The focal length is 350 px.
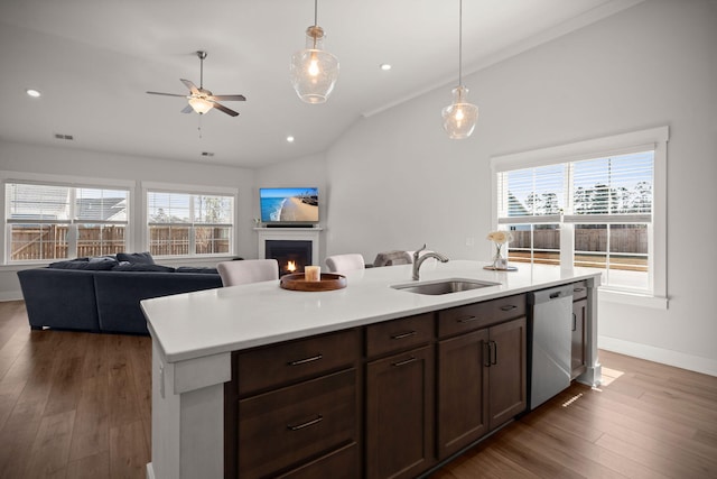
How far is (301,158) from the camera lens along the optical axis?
307 inches

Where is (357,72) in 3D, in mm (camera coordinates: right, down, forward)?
(-8, -2283, 4723)

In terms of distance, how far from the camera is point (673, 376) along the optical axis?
113 inches

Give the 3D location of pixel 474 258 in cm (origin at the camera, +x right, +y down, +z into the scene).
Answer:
(156, 26, 464)

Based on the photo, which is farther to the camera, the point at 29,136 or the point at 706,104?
the point at 29,136

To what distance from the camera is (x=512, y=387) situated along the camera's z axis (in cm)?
200

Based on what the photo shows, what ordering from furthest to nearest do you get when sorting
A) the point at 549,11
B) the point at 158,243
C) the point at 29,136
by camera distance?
1. the point at 158,243
2. the point at 29,136
3. the point at 549,11

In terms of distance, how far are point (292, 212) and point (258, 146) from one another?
4.99 ft

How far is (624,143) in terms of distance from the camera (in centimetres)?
331

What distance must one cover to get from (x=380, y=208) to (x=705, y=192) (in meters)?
4.16

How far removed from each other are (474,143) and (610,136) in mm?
1551

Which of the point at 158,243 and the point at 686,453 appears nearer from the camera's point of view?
the point at 686,453

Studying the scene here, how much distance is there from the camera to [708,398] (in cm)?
246

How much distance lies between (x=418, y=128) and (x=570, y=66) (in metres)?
2.18

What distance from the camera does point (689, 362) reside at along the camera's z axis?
2979mm

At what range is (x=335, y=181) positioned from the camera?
7.33 metres

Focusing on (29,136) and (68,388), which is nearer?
(68,388)

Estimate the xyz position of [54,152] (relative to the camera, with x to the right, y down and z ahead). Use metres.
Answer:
(-5.29, -1.52, 6.01)

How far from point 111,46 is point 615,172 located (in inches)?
221

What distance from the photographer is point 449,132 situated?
2.94m

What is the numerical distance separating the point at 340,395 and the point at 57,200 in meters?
7.31

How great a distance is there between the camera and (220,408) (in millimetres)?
1012

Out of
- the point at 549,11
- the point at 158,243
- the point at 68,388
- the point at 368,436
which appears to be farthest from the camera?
the point at 158,243
